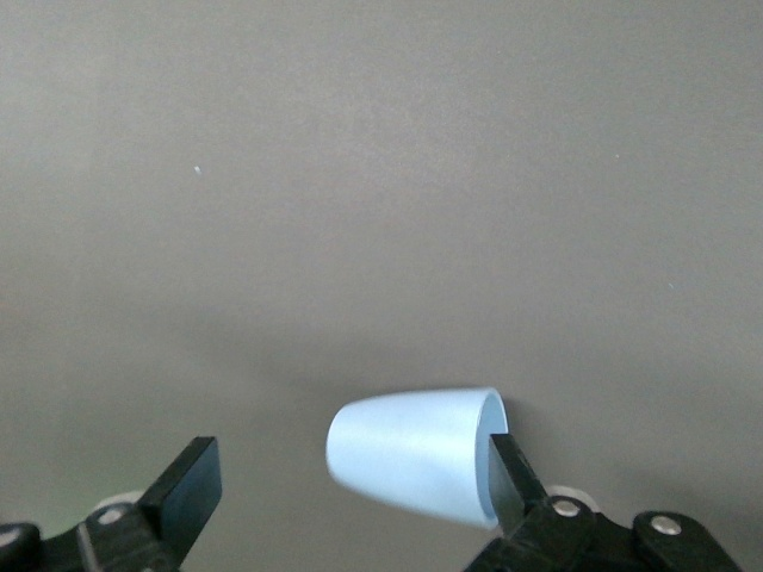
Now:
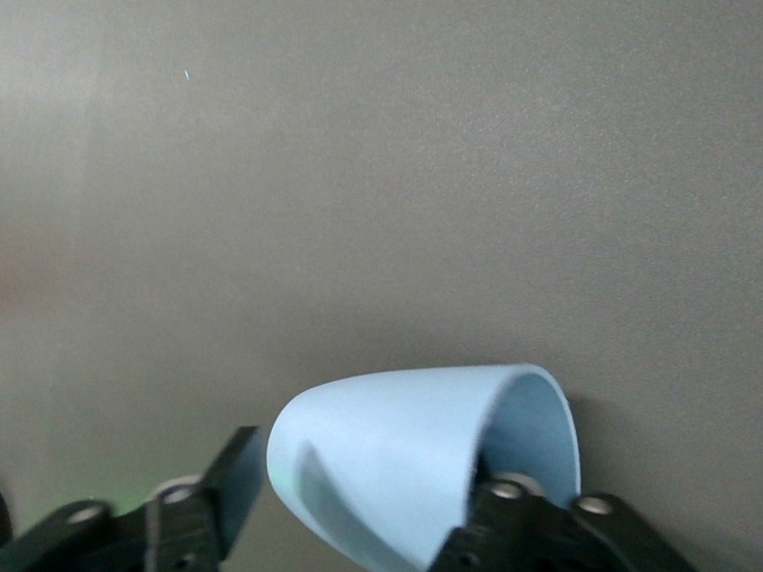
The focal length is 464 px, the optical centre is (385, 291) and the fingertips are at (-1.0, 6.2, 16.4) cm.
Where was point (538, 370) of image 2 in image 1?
[492, 391]
